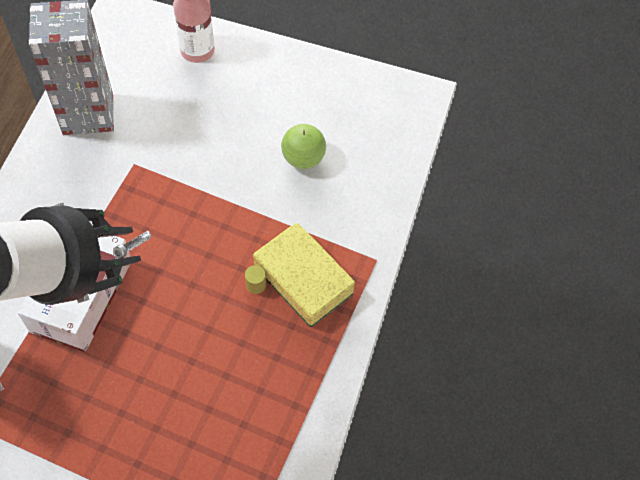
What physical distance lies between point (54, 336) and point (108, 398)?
0.098m

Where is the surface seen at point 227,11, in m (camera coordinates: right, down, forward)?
(-0.241, -0.595, 2.486)

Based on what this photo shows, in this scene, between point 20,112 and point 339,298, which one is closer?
point 339,298

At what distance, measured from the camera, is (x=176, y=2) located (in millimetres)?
1265

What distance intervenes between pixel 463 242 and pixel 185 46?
41.08 inches

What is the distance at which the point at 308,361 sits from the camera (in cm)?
114.0

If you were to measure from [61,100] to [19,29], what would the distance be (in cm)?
134.8

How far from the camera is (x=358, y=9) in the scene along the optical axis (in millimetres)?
2502

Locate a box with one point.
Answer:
(72, 66)

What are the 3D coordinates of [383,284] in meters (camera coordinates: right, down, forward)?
(0.079, 0.056, 1.193)

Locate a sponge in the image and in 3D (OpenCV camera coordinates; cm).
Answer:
(304, 274), at (-1.9, 4.2, 115.5)

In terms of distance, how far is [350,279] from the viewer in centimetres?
115.4

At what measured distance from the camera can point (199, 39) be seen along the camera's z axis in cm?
130.5

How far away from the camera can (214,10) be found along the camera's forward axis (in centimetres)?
248.6

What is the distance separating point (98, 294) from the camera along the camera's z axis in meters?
1.116

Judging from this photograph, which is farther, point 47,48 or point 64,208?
point 47,48

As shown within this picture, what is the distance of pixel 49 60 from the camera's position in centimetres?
114.5

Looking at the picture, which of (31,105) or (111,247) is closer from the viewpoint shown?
(111,247)

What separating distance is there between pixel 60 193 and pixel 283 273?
0.322 m
